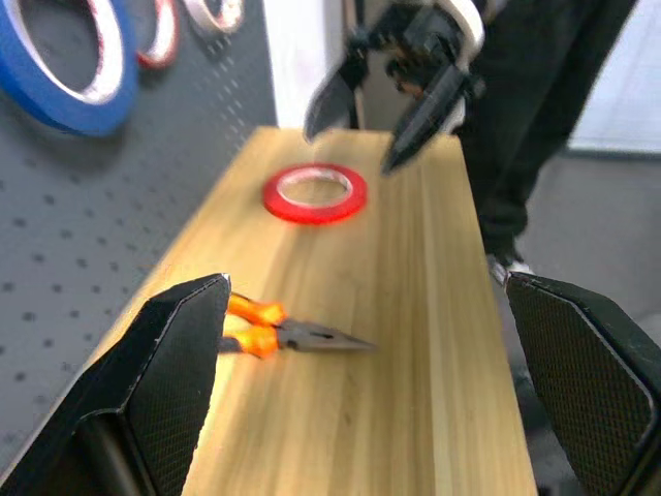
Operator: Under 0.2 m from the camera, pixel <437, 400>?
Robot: no
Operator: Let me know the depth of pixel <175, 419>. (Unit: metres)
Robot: 0.070 m
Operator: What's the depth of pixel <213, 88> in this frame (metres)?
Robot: 0.449 m
